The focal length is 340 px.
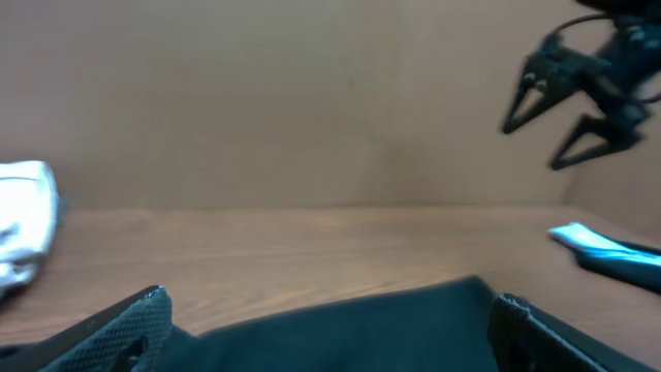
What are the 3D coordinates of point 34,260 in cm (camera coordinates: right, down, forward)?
(-31.9, 7.9, 35.6)

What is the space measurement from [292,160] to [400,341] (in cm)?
37.3

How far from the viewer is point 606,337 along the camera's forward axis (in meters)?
0.45

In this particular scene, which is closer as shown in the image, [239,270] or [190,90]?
[239,270]

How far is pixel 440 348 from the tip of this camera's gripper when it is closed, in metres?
0.34

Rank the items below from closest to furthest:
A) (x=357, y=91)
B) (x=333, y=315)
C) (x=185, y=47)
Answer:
1. (x=333, y=315)
2. (x=185, y=47)
3. (x=357, y=91)

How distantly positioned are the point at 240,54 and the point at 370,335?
0.45m

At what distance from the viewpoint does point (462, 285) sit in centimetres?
50.2

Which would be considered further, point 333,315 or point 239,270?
point 239,270

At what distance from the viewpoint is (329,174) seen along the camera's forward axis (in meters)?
0.68

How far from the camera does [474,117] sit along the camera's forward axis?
0.75 meters

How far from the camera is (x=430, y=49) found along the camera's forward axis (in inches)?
25.34

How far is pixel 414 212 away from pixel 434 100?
0.799ft

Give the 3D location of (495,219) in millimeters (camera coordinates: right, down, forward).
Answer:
(381, 75, 780)

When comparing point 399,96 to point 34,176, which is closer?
point 34,176

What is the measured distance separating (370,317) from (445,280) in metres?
0.17

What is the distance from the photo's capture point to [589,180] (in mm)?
930

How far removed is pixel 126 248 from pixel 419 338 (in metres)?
0.41

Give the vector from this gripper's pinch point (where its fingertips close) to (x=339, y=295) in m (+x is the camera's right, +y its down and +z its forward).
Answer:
(0.011, 0.109, 0.348)

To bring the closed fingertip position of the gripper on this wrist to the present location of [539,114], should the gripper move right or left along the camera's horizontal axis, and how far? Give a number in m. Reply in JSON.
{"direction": "right", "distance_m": 0.215}

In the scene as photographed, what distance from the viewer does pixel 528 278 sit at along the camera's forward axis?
0.56 meters

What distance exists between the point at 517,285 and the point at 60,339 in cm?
59.9

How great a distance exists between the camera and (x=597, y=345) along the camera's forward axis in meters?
0.06

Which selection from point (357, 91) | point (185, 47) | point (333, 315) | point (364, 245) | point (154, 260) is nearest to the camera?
point (333, 315)

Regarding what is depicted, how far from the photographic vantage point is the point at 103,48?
0.47 m

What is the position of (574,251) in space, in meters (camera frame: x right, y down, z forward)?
(0.494, 0.131, 0.676)

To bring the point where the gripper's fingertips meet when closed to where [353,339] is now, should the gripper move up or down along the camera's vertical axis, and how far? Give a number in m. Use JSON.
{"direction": "down", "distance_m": 0.133}
